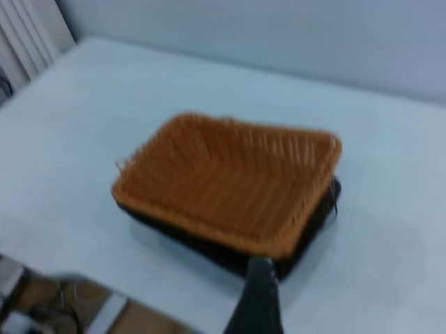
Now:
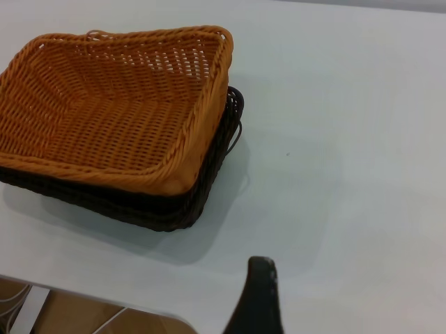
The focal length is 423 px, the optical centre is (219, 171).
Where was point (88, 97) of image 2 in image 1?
[209, 162]
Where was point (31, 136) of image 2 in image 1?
[162, 187]
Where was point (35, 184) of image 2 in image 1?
[164, 231]
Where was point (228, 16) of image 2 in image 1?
[334, 103]
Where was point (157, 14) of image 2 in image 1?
[272, 94]
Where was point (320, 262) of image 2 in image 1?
out of view
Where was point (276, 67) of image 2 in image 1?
[372, 158]
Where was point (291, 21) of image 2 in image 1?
[392, 117]
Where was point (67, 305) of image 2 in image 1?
[139, 319]
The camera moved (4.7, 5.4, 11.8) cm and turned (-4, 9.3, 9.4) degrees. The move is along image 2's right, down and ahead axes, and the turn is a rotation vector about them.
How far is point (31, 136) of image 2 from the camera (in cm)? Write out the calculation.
Match in image 1: (162, 187)
Lens distortion: small
Corrected for the turn = (162, 187) rotated by (4, -9.3, -9.4) degrees = (91, 173)
Shift in x = 91 - 31 = 60 px
Pixels from centre = 91 - 219 = -128 px
Depth = (focal length * move right - pixels from centre * move ahead) / shift = (423 * 4.7 - (-128) * 11.8) / 60 = (1988.1 - (-1510.4)) / 60 = 3498.5 / 60 = 58.3 cm
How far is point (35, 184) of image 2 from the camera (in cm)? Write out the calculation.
Match in image 1: (164, 231)
Lens distortion: small
Corrected for the turn = (164, 231) rotated by (4, -9.3, -9.4) degrees = (102, 217)
Shift in x = 102 - 35 = 67 px
Pixels from centre = 102 - 219 = -117 px
Depth = (focal length * move right - pixels from centre * move ahead) / shift = (423 * 4.7 - (-117) * 11.8) / 67 = (1988.1 - (-1380.6)) / 67 = 3368.7 / 67 = 50.3 cm
